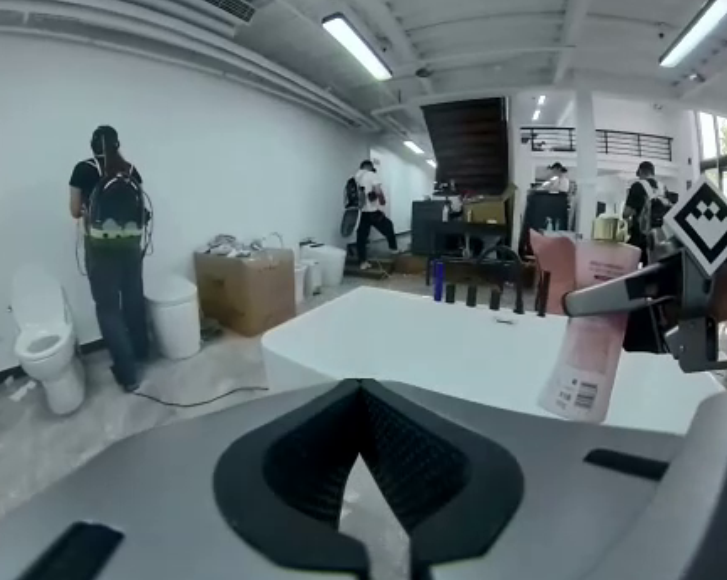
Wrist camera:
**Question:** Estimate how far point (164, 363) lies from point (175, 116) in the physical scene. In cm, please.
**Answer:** I get 214.6 cm.

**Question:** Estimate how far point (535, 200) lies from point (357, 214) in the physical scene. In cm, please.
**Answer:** I get 257.1 cm.

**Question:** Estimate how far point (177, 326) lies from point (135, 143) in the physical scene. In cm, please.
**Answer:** I get 158.5 cm.

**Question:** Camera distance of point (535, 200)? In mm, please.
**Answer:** Looks like 2953 mm.

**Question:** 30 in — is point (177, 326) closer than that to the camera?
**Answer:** no

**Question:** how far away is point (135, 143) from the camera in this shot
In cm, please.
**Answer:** It's 143.8 cm away.

